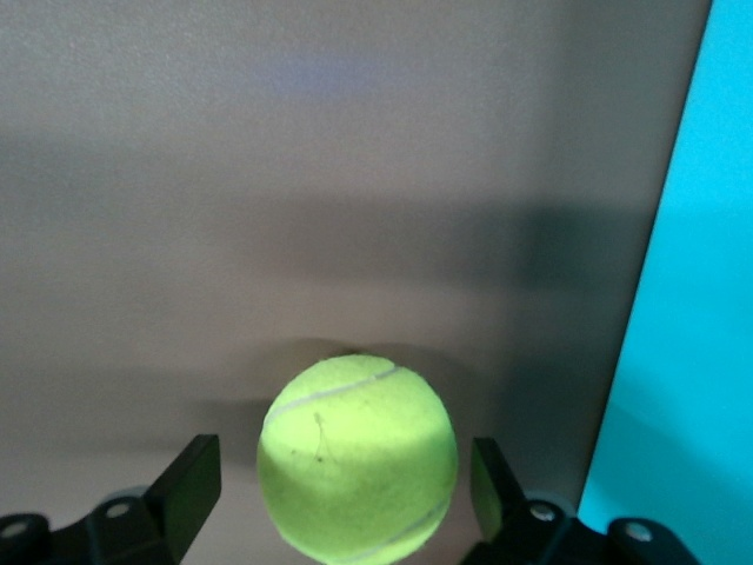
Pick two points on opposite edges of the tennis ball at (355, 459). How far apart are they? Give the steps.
Real span: about 6.3 cm
Edge pixels: (257, 459), (457, 459)
Span in pixels = 457 - 257 = 200 px
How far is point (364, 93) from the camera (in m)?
0.148
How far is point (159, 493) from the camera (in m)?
0.115
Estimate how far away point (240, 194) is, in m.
0.153
